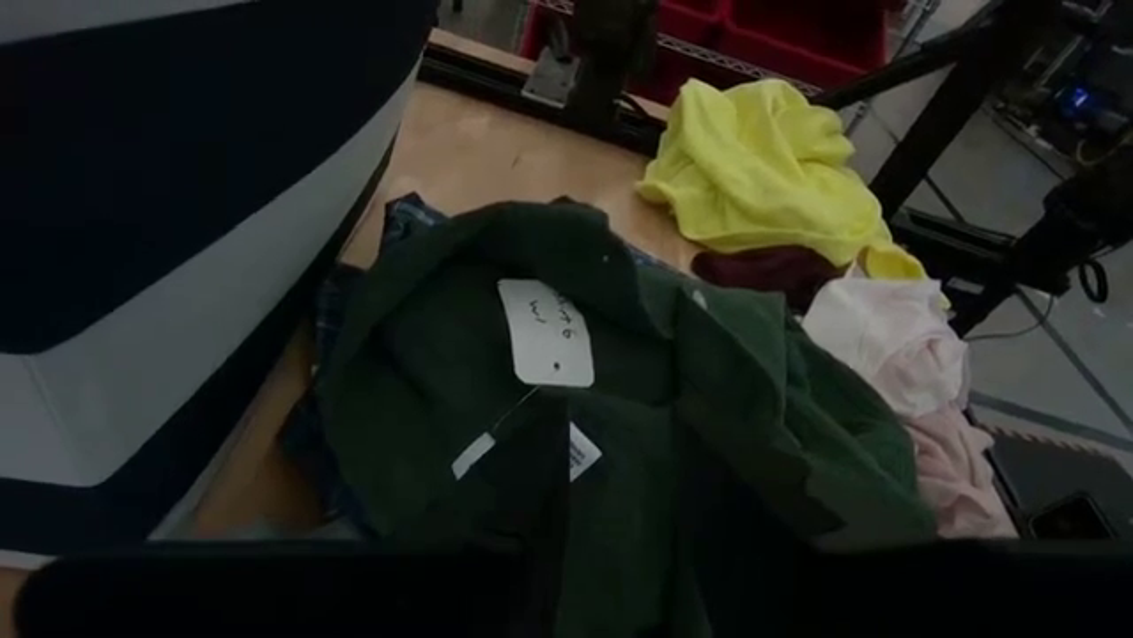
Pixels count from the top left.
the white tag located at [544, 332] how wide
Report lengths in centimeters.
To fit around the white tag located at [544, 332], the fingers should spread 3.0 centimeters.
